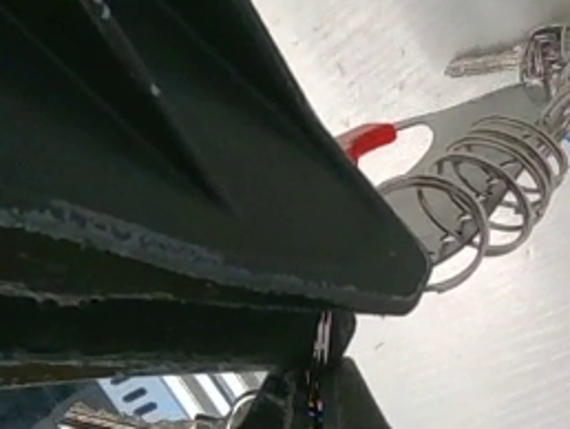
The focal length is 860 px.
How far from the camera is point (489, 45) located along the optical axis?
304mm

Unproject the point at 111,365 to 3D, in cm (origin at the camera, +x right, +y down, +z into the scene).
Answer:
(-2.3, 2.0, 11.5)

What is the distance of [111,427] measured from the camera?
5.98 inches

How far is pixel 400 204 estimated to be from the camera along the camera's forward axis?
0.158 metres

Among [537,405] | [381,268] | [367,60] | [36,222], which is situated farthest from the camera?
[537,405]

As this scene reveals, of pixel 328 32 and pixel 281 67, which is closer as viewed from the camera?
pixel 281 67

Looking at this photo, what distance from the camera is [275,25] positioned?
1.095 feet

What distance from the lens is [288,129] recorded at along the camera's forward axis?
4.80 inches

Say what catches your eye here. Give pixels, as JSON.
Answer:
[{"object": "keyring", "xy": [482, 186]}]

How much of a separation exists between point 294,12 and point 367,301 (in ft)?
0.752

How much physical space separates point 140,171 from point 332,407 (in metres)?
0.040

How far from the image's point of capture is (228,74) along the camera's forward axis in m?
0.120

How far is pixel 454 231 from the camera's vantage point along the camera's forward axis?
0.500 ft

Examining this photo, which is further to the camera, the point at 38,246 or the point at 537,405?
the point at 537,405

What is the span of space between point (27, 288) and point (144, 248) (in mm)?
13

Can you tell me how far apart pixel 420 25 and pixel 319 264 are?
0.217m

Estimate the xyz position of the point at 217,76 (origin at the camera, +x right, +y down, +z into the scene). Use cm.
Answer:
(-0.9, -1.9, 11.9)

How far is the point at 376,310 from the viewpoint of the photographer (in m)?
0.121
